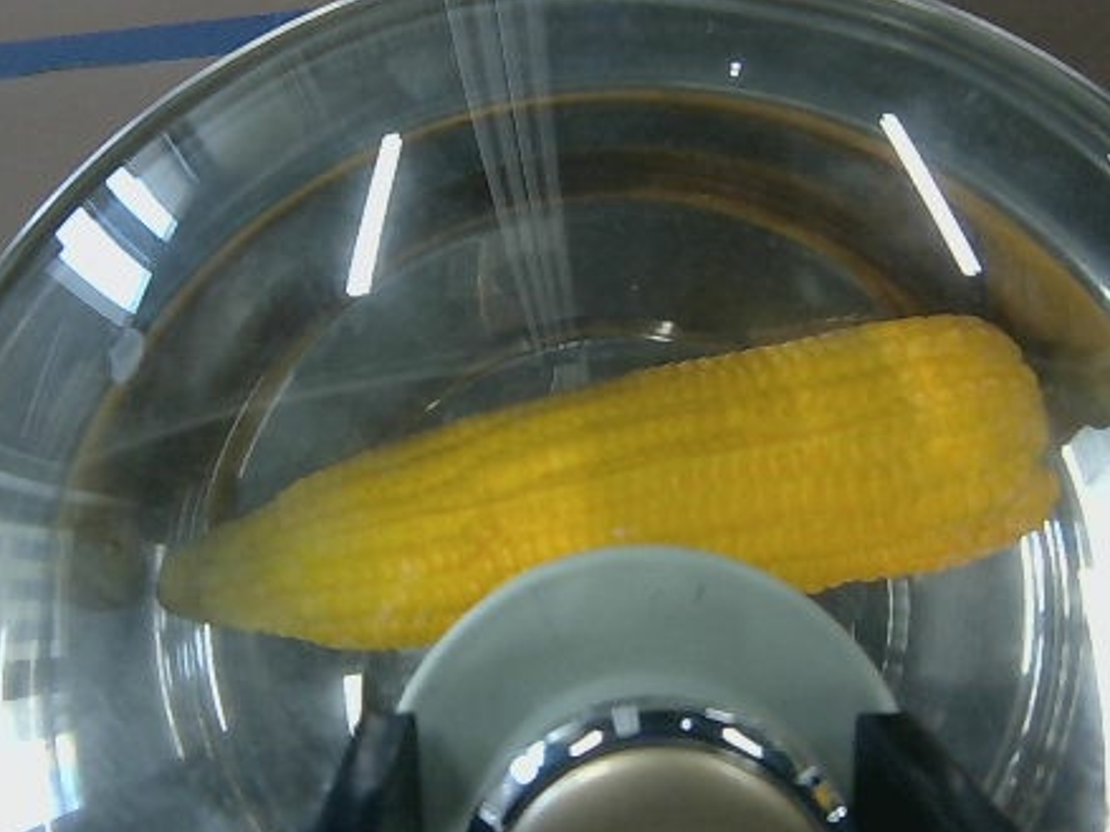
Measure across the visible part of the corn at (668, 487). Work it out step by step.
Physical size: about 17.7 cm
Endpoints: (162, 575), (1044, 422)
Apparent size = sqrt((1044 - 162)^2 + (575 - 422)^2) = 895 px
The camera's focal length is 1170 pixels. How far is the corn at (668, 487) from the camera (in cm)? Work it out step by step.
Depth = focal length * physical size / apparent size = 1170 * 17.7 / 895 = 23.1 cm
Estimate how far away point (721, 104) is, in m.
0.211
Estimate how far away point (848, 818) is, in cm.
13.2
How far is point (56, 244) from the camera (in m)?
0.198
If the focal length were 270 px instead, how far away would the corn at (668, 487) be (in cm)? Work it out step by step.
Depth = focal length * physical size / apparent size = 270 * 17.7 / 895 = 5.3 cm
